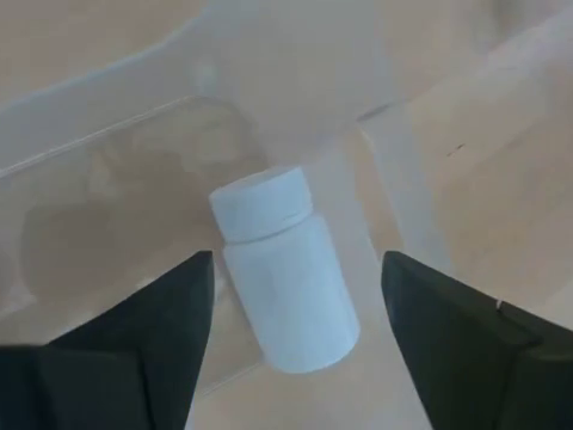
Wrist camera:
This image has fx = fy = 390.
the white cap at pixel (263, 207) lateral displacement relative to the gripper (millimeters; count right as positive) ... -10
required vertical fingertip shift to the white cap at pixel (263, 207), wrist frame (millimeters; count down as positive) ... -14
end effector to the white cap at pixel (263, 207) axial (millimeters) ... 19
